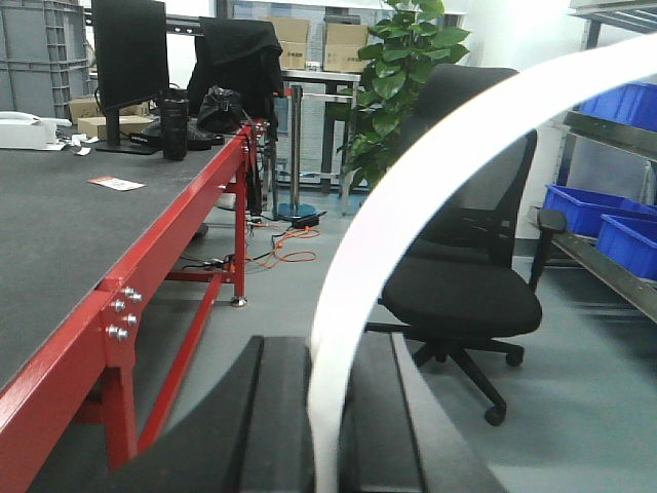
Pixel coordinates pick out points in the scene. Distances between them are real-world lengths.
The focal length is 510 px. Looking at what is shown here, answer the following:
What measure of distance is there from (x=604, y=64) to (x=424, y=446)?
0.217 ft

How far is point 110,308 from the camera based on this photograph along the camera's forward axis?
2.394ft

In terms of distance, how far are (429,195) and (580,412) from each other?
198.4 centimetres

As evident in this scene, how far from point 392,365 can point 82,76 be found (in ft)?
7.697

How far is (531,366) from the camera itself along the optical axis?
197.7 centimetres

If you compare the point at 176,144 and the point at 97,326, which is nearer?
the point at 97,326

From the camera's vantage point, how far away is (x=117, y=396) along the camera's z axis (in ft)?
2.661

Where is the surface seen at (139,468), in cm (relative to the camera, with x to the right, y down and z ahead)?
(-2.4, 3.2, 6.8)

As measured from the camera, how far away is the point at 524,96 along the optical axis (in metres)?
0.084

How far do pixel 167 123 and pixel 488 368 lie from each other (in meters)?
1.448

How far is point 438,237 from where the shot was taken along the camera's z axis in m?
1.955

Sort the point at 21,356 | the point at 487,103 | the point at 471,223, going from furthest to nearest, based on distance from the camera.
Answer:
the point at 471,223
the point at 21,356
the point at 487,103

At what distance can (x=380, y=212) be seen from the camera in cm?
8.6

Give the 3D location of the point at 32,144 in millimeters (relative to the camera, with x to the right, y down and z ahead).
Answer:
(-863, -240, 1533)

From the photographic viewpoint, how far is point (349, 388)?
0.089 meters

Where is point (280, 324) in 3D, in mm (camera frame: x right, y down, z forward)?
(-161, 417, 2115)

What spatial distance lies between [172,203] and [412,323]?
0.808m

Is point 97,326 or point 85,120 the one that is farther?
point 85,120

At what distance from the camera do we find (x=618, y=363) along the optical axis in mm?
2027

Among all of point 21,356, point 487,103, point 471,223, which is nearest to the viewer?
point 487,103

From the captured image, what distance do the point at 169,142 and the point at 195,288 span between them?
3.317 feet

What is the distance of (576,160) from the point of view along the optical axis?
278.2cm
